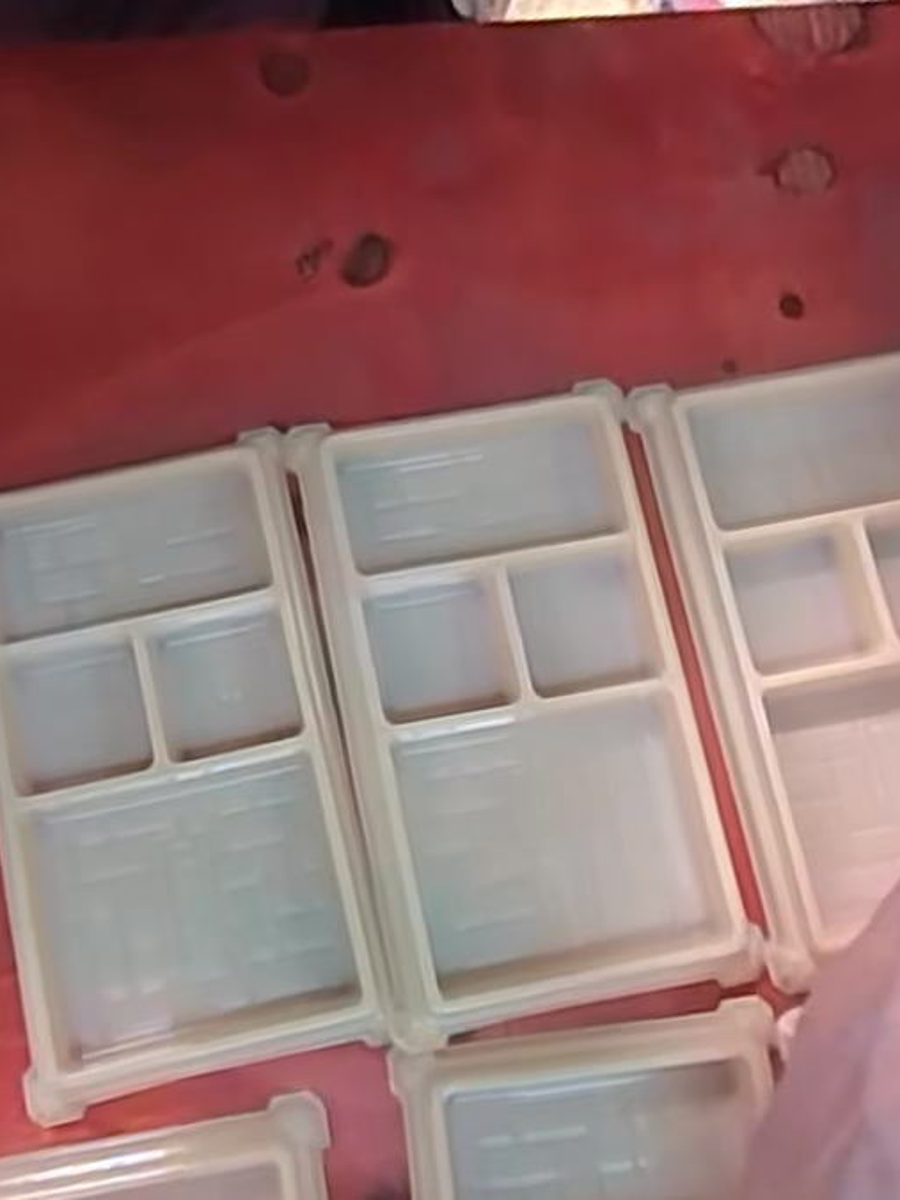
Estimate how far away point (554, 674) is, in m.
0.266
